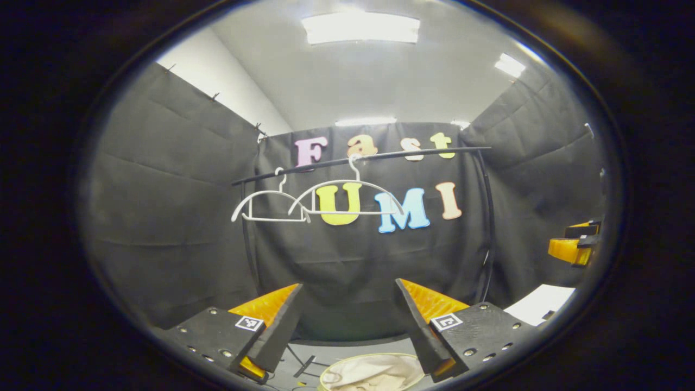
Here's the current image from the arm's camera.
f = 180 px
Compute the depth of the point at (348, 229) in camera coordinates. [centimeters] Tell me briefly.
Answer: The point at (348, 229) appears at a camera distance of 118.9 centimeters.
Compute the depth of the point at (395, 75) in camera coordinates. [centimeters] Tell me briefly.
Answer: The point at (395, 75) appears at a camera distance of 174.9 centimeters.
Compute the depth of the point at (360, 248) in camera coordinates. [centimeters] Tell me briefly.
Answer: The point at (360, 248) appears at a camera distance of 113.3 centimeters.
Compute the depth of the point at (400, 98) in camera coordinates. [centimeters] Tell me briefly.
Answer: The point at (400, 98) appears at a camera distance of 220.4 centimeters.
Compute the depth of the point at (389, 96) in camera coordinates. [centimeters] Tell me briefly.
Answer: The point at (389, 96) appears at a camera distance of 219.9 centimeters.
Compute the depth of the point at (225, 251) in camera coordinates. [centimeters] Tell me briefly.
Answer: The point at (225, 251) appears at a camera distance of 87.6 centimeters.
